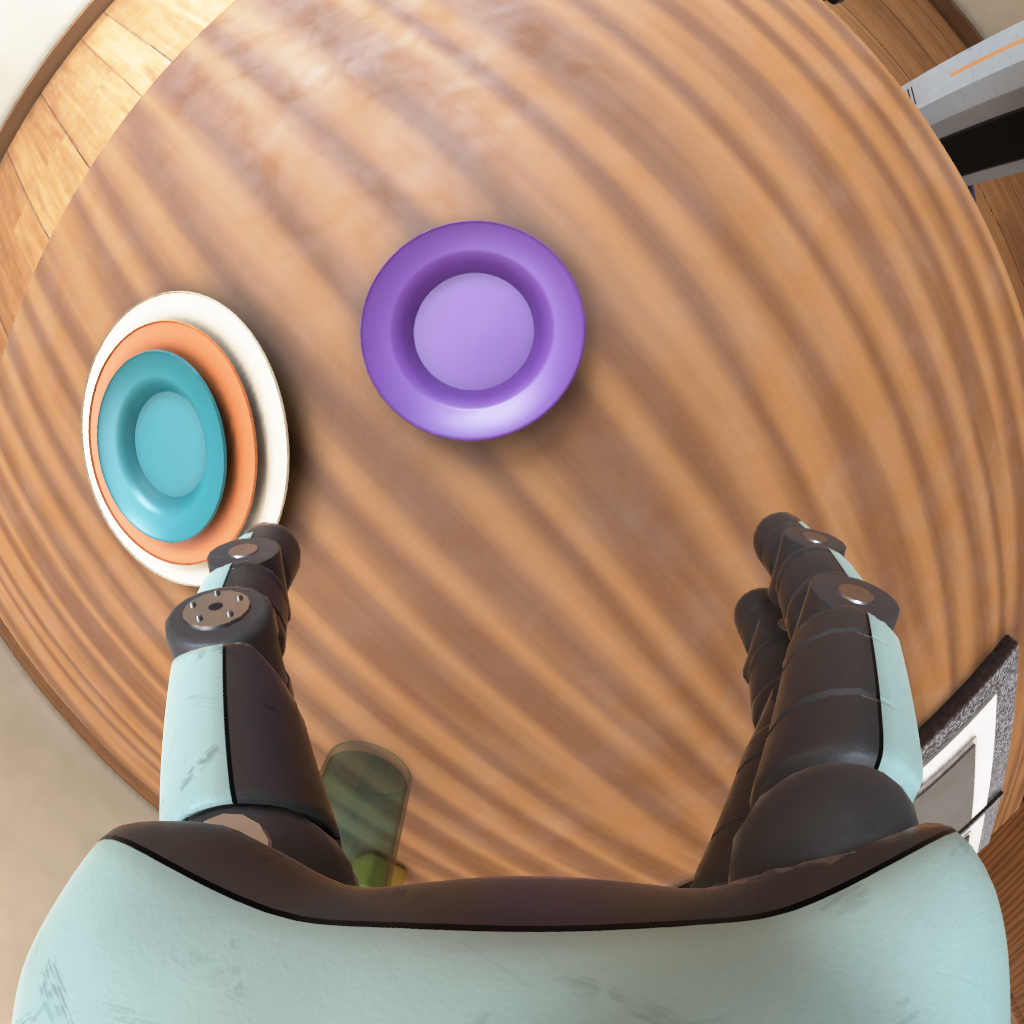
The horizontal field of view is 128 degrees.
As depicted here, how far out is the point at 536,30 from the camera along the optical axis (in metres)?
0.148

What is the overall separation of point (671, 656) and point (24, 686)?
2975 millimetres

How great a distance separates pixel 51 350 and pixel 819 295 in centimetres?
50.5

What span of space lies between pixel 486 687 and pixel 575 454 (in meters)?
0.149

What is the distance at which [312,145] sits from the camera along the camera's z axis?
0.561 feet

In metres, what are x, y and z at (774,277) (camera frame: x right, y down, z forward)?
(0.135, -0.121, 0.188)

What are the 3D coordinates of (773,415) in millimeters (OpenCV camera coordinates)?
(137, -51, 210)

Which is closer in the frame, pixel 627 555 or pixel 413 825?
pixel 627 555

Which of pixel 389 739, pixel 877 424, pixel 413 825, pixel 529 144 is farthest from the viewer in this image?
pixel 413 825

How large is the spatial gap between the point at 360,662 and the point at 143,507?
0.537ft

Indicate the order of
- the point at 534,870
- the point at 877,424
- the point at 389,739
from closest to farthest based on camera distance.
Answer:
the point at 877,424, the point at 389,739, the point at 534,870

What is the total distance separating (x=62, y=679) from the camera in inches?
11.76

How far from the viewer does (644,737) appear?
0.276 meters

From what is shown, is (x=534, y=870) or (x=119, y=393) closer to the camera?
(x=119, y=393)

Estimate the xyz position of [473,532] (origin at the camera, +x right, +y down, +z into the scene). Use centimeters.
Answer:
(-2.0, 1.0, 23.4)

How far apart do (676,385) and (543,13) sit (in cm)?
22.9

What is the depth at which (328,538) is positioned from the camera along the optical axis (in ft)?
0.777

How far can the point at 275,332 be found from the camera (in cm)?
20.3

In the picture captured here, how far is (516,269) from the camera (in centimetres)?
18.2

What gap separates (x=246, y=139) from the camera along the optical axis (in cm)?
16.7

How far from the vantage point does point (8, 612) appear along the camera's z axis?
27.9 centimetres

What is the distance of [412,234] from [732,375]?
17.2 centimetres

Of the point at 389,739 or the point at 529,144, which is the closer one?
the point at 529,144
